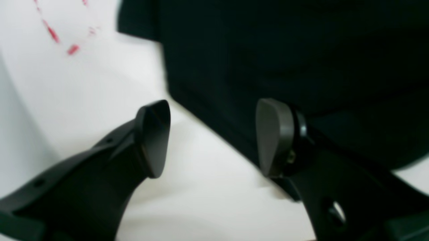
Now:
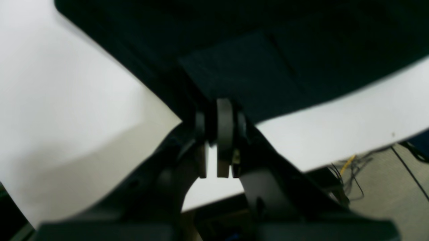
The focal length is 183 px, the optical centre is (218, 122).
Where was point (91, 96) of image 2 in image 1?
[181, 158]
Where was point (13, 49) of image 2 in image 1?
[122, 122]
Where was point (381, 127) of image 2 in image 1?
out of view
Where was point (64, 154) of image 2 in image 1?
[157, 198]
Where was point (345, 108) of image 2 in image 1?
[428, 180]
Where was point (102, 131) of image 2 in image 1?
[189, 184]
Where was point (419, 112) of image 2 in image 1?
out of view
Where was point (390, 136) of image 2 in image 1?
out of view
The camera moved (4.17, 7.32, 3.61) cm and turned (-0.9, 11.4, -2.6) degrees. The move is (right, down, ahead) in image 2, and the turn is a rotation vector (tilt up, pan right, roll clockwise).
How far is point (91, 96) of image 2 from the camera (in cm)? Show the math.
In image 1: (181, 158)
Lens distortion: small
Without the rotation = (181, 158) rotated by (0.9, -11.4, 2.6) degrees = (139, 155)
Disparity in y = 155 - 96 = 59 px
Pixels from centre = 155 - 122 = 33 px
Depth = (focal length × move down - pixels from centre × move ahead) / disparity = (183 × 7.32 - 33 × 3.61) / 59 = (1339.56 - 119.13) / 59 = 1220.43 / 59 = 20.7 cm
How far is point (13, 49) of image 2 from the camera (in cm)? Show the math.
In image 1: (122, 122)
Lens distortion: too large to triangulate
Depth ≈ 20.4 cm
